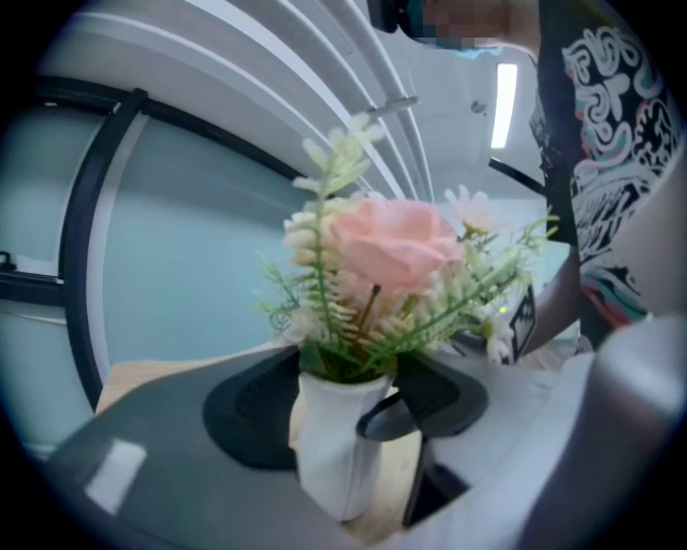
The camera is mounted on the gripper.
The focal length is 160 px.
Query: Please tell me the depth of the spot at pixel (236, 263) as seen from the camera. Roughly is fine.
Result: 32 inches.
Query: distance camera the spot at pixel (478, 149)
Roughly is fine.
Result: 71 inches.
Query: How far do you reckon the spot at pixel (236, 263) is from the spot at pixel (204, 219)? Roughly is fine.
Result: 12 inches.
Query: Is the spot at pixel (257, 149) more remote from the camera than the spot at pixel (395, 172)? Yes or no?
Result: No.
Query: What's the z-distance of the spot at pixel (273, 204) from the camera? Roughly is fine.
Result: 40 inches.
